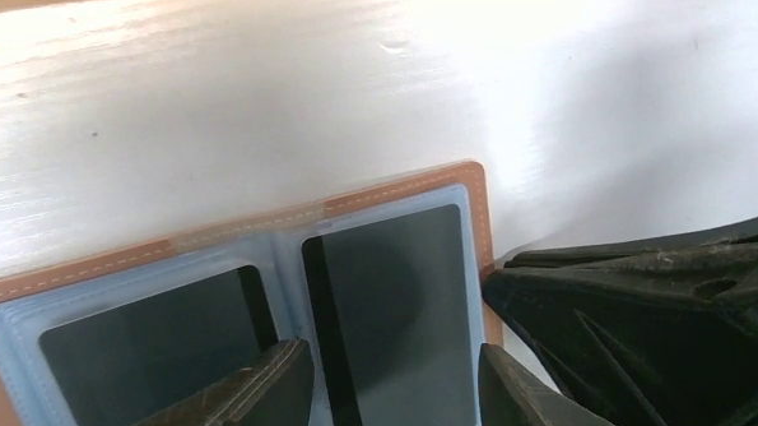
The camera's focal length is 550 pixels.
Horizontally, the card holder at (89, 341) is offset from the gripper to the left.
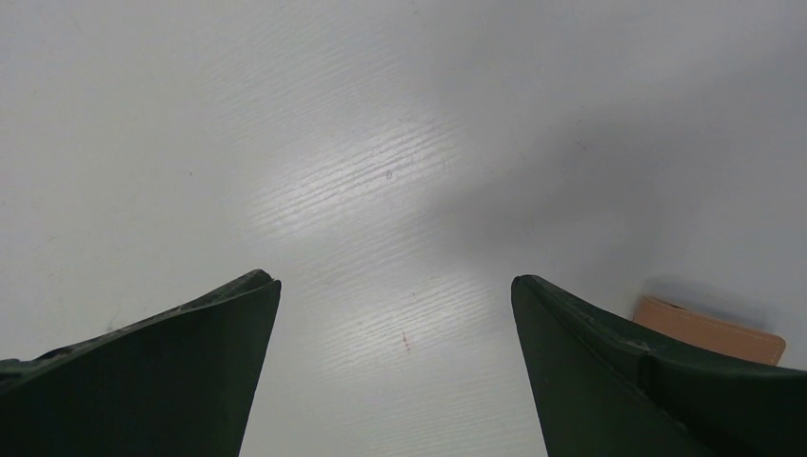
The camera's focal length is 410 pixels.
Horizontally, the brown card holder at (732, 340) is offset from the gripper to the right.
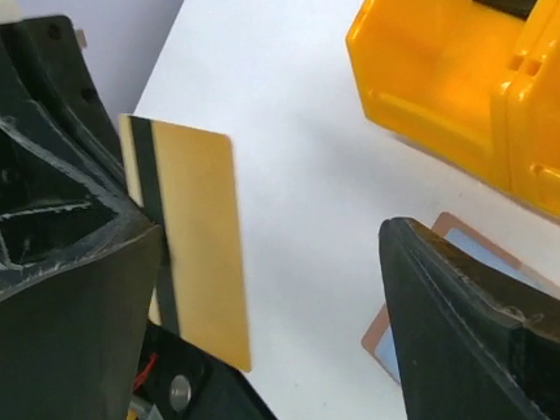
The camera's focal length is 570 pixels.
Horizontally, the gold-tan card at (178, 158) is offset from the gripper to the left.
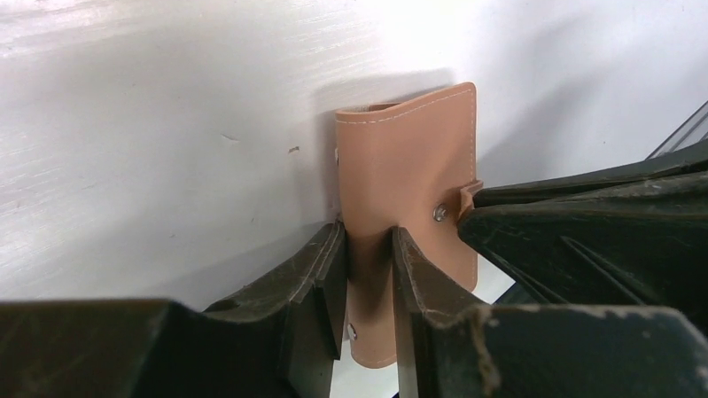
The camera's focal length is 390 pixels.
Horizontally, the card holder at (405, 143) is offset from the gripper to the right.
